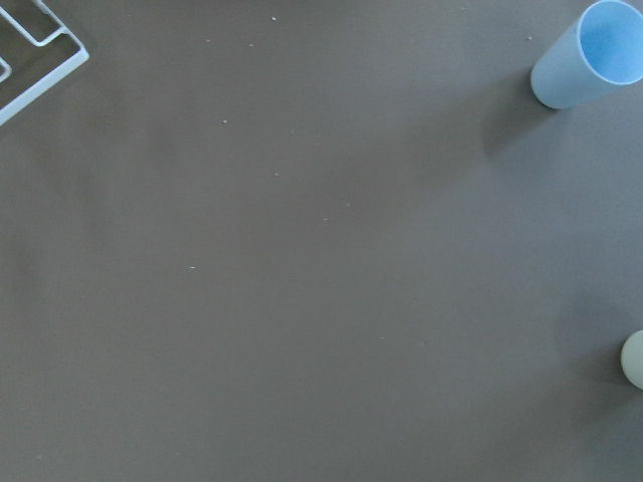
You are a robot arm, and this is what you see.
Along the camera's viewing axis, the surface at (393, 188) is 0.434 meters out.
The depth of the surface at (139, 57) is 0.410 meters.
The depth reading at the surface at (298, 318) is 0.404 meters.
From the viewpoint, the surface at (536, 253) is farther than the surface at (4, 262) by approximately 0.078 meters.
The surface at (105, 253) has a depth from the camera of 0.385 meters.
